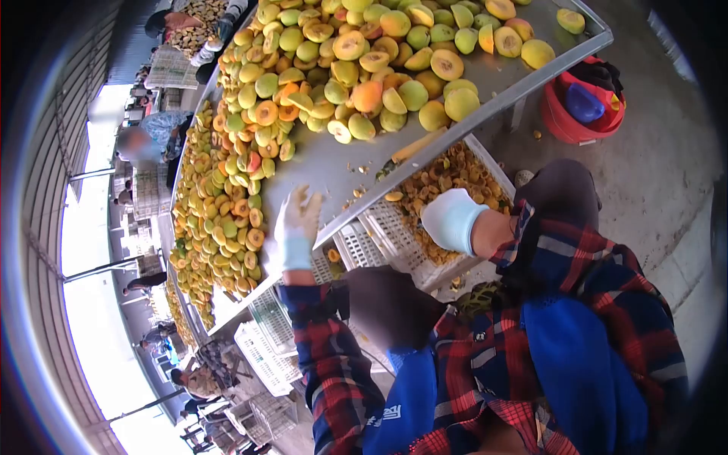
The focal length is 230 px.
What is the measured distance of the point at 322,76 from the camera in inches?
17.40

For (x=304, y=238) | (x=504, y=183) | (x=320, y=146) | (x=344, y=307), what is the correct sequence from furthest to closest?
(x=320, y=146)
(x=504, y=183)
(x=344, y=307)
(x=304, y=238)

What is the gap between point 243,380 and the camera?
2148 millimetres

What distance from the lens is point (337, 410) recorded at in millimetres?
224

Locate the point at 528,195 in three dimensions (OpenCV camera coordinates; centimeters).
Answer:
(20.8, -5.2, 26.2)

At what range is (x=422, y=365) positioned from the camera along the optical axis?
267 mm

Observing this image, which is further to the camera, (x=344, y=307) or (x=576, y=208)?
(x=344, y=307)

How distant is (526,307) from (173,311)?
340.7 centimetres

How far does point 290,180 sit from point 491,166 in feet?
1.64

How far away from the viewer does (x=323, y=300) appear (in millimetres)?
352

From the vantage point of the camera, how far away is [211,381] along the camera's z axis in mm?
1574

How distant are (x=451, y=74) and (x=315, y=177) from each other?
37.9 centimetres

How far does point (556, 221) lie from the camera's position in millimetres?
215

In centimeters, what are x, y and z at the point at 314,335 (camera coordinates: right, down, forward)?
(-9.5, 16.2, 33.5)

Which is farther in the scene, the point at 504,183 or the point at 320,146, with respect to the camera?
the point at 320,146

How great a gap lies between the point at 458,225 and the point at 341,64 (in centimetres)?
34.9

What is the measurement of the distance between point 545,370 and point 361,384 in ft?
0.86

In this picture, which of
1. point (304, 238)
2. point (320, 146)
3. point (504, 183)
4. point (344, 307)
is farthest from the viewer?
point (320, 146)

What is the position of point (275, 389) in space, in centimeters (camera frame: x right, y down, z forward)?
(-69.5, 109.9, 126.0)

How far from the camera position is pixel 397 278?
464mm

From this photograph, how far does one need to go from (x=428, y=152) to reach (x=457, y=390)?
32.4 centimetres

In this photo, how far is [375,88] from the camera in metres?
0.35

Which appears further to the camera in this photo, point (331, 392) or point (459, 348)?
point (331, 392)
